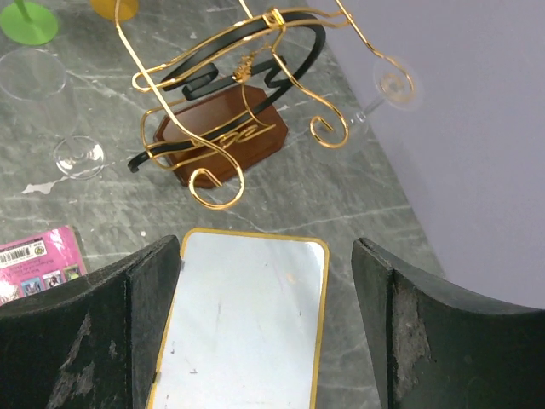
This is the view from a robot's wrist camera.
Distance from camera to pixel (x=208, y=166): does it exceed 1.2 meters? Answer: Nope
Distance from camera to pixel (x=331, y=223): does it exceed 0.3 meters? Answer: Yep
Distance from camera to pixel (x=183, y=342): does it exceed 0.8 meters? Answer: Nope
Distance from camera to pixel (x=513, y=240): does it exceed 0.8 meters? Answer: Nope
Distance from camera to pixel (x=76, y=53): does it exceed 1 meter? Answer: Nope
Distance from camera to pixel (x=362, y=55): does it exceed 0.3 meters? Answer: Yep
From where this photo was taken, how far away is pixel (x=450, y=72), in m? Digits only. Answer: 0.506
